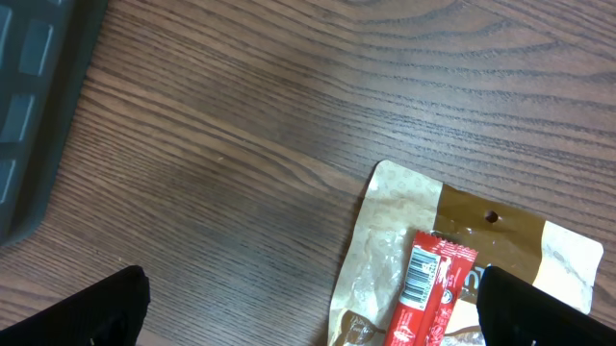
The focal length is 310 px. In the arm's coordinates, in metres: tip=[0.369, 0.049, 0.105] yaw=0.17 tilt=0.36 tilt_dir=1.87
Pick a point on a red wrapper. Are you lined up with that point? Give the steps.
Red wrapper: at (441, 260)
Where the gripper would land: (315, 209)
Offset right in the image ~ 0.070 m
Offset up in the image ~ -0.021 m
Image right, in the arm's axes = (cos(yaw), sin(yaw)) = (cos(0.17), sin(0.17)) = (0.986, 0.169)
Image up, in the arm's axes = (-sin(yaw), cos(yaw)) = (-0.169, 0.986)
Move = offset right * image right + offset up * image up = 0.070 * (0.986, 0.169) + (-0.021) * (-0.169, 0.986) = (0.073, -0.009) m
Target = tip + move = (0.369, 0.049) + (0.073, -0.009) = (0.442, 0.040) m
Length of the move = sqrt(0.073**2 + (-0.009)**2) = 0.074 m
Lined up (within 0.02 m)? 0.074 >= 0.02, so no
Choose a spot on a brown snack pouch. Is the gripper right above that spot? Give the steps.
Brown snack pouch: at (551, 256)
Where the gripper would land: (315, 209)
Offset right in the image ~ 0.145 m
Offset up in the image ~ -0.025 m
Image right, in the arm's axes = (cos(yaw), sin(yaw)) = (cos(0.17), sin(0.17)) = (0.986, 0.169)
Image up, in the arm's axes = (-sin(yaw), cos(yaw)) = (-0.169, 0.986)
Move = offset right * image right + offset up * image up = 0.145 * (0.986, 0.169) + (-0.025) * (-0.169, 0.986) = (0.147, 0.000) m
Target = tip + move = (0.369, 0.049) + (0.147, 0.000) = (0.516, 0.049) m
Length of the move = sqrt(0.147**2 + 0.000**2) = 0.147 m
Lined up (within 0.02 m)? 0.147 >= 0.02, so no
